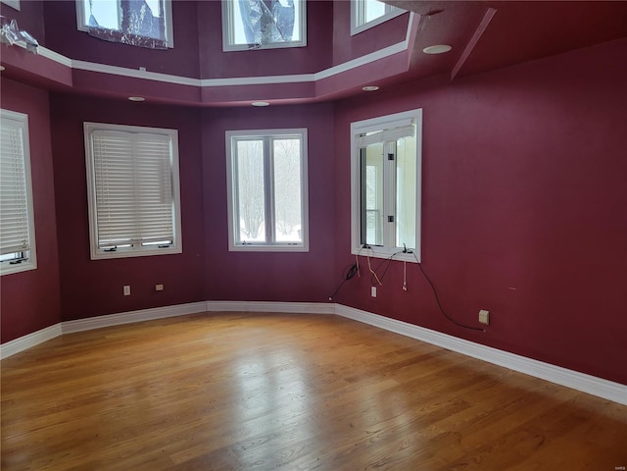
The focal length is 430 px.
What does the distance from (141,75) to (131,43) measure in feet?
1.39

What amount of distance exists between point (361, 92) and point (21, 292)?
12.5 ft

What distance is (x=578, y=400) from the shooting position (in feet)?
9.47

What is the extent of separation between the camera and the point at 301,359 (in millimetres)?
3676

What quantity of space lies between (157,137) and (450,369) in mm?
3881

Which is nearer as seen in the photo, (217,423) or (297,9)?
(217,423)

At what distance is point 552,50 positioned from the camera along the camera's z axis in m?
2.96

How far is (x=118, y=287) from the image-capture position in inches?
188

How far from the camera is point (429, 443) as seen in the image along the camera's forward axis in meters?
2.42

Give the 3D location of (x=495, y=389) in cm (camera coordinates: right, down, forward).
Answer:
(131, 110, 308)

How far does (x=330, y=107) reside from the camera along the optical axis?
489cm

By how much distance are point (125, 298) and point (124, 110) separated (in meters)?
2.08

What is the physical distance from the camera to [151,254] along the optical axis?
16.1 ft

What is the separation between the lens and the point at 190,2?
476 centimetres

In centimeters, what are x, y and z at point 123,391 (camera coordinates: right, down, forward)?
(-137, 113, 311)

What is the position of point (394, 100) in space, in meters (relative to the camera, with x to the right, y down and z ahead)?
(0.80, -1.33, 4.24)

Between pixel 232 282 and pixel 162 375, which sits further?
pixel 232 282

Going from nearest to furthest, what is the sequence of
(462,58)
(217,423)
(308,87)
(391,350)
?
(217,423), (462,58), (391,350), (308,87)

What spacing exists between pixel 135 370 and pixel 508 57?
3750mm

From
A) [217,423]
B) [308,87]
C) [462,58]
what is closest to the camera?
[217,423]

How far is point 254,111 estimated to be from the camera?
4.99 meters

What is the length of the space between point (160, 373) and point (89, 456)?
110cm

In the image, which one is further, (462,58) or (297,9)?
(297,9)
